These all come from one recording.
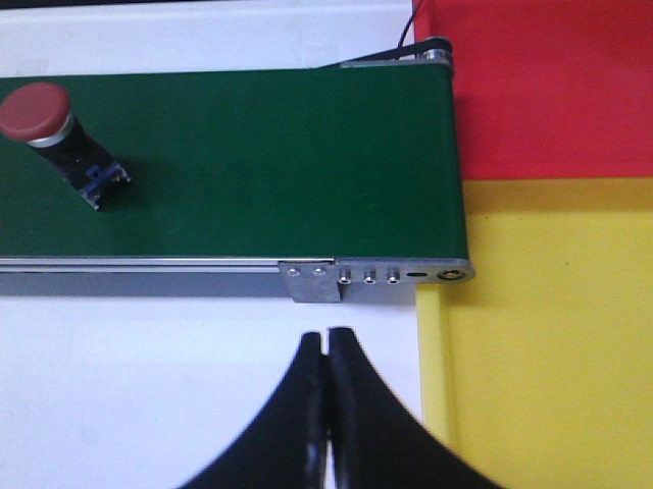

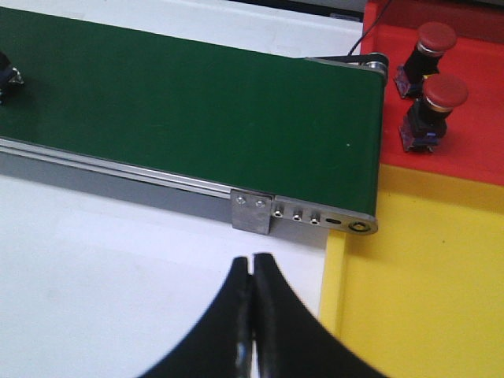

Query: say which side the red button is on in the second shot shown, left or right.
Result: right
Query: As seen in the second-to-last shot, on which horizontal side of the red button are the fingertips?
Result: right
